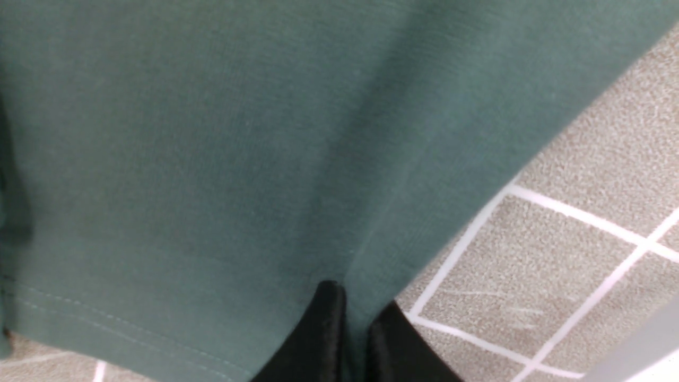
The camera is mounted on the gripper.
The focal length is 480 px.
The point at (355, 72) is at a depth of 9.7 cm.
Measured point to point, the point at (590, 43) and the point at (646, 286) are 7.4 cm apart.
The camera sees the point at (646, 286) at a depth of 13.0 cm.
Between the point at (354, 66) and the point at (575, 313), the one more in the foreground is the point at (354, 66).
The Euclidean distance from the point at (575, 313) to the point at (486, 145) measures 6.8 cm.
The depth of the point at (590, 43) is 9.2 cm.
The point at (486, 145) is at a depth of 10.0 cm.
